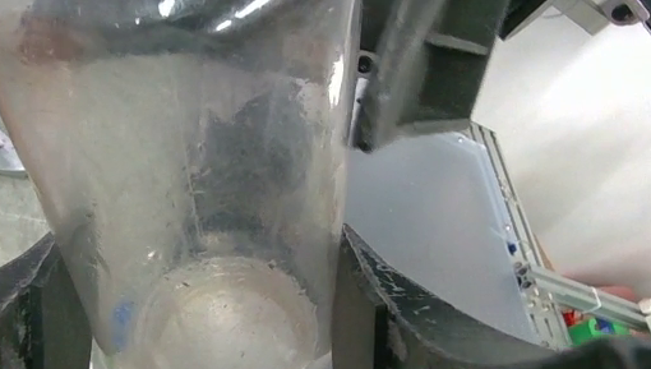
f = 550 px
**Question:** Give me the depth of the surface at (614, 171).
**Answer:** Around 145.3 cm

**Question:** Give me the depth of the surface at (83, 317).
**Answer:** Around 10.9 cm

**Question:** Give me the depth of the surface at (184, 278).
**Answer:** Around 10.5 cm

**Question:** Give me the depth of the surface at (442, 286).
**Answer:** Around 72.9 cm

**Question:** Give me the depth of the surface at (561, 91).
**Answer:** Around 118.0 cm

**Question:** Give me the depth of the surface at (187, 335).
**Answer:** Around 11.1 cm

